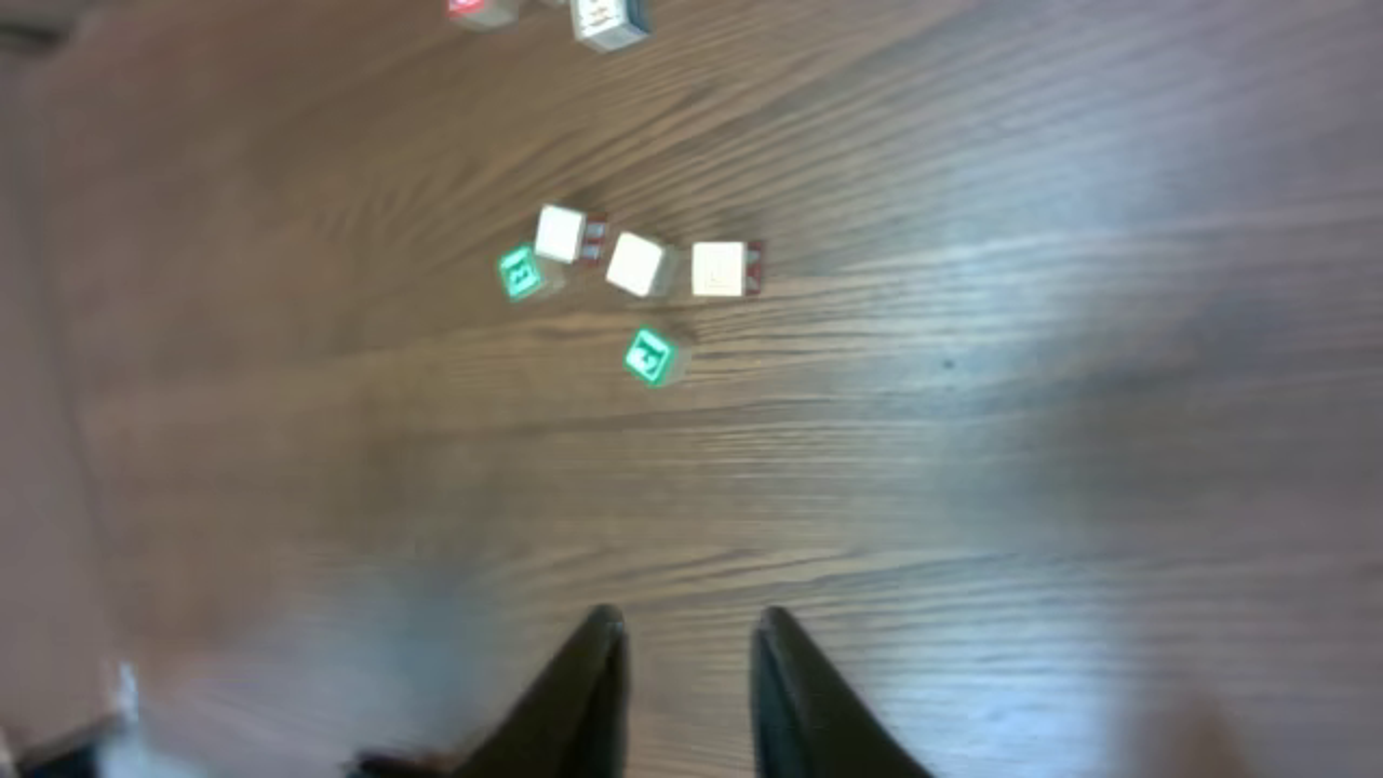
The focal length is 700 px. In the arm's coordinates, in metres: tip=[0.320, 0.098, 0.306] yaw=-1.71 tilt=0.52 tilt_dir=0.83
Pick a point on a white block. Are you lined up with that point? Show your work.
White block: at (640, 258)
Where the gripper would land: (939, 377)
Offset right in the image ≈ -0.170 m
Offset up in the image ≈ 0.064 m
Image right, in the arm's axes = (cos(yaw), sin(yaw)) = (cos(-1.71), sin(-1.71)) = (-0.139, -0.990)
Image up, in the arm's axes = (-sin(yaw), cos(yaw)) = (0.990, -0.139)
Move = offset right × image right + offset up × image up = -0.170 × (-0.139, -0.990) + 0.064 × (0.990, -0.139) = (0.087, 0.159) m
New position = tip + move = (0.320, 0.098) + (0.087, 0.159) = (0.407, 0.257) m
Length of the move = √(0.087² + 0.159²) = 0.181 m
Lined up (within 0.02 m)? 0.181 ≥ 0.02, so no
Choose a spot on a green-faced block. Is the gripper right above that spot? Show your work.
Green-faced block: at (651, 357)
Where the gripper would land: (939, 377)
Offset right in the image ≈ -0.162 m
Offset up in the image ≈ 0.005 m
Image right, in the arm's axes = (cos(yaw), sin(yaw)) = (cos(-1.71), sin(-1.71)) = (-0.139, -0.990)
Image up, in the arm's axes = (-sin(yaw), cos(yaw)) = (0.990, -0.139)
Move = offset right × image right + offset up × image up = -0.162 × (-0.139, -0.990) + 0.005 × (0.990, -0.139) = (0.027, 0.160) m
New position = tip + move = (0.320, 0.098) + (0.027, 0.160) = (0.347, 0.258) m
Length of the move = √(0.027² + 0.160²) = 0.162 m
Lined up (within 0.02 m)? 0.162 ≥ 0.02, so no
